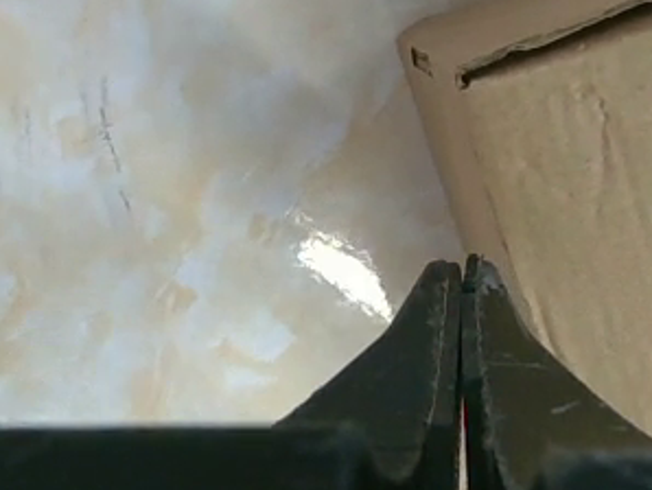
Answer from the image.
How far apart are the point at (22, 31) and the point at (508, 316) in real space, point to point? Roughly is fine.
~15cm
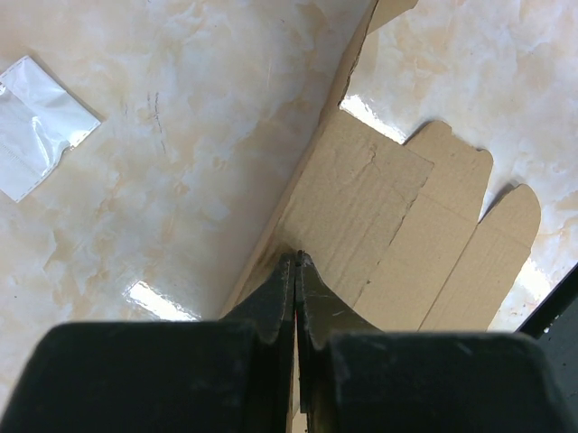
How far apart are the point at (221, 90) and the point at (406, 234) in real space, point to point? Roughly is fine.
~16cm
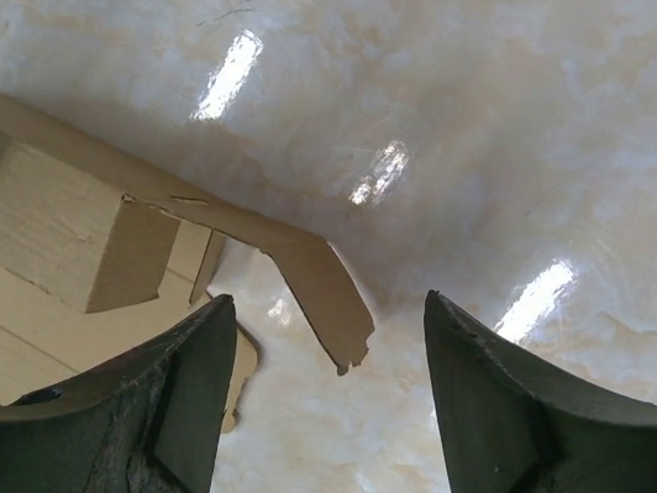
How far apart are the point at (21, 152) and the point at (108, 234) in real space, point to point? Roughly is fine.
~5cm
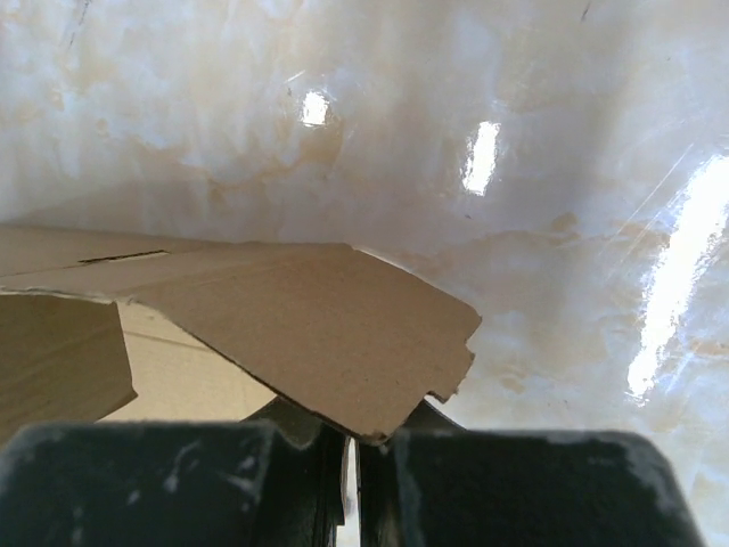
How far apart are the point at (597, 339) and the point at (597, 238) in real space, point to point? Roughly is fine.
~3cm
